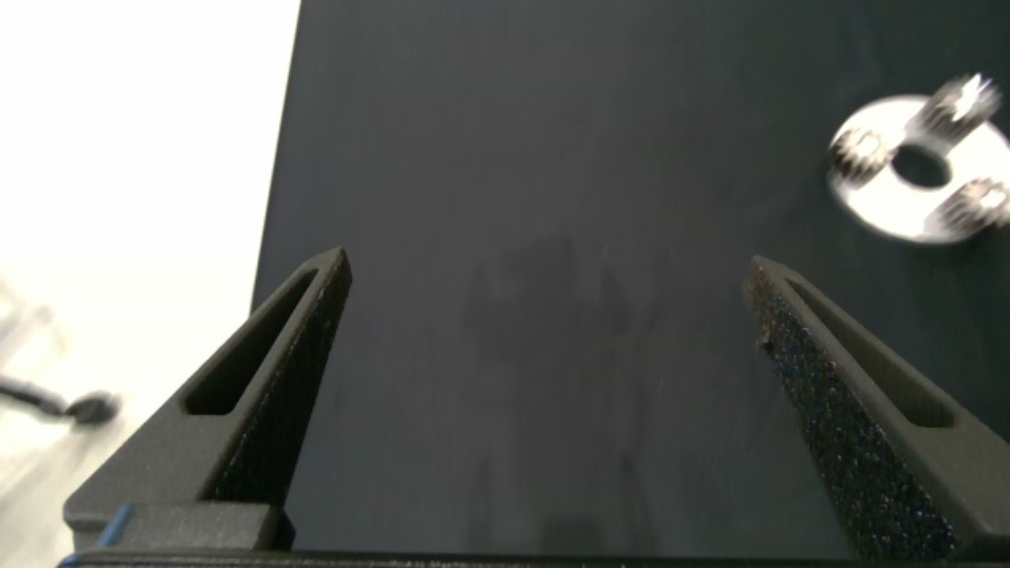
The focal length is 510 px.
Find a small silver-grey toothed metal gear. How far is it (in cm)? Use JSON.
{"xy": [860, 150], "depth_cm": 42.1}
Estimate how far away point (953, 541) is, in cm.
6.5
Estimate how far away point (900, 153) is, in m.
0.438
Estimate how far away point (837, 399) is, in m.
0.089
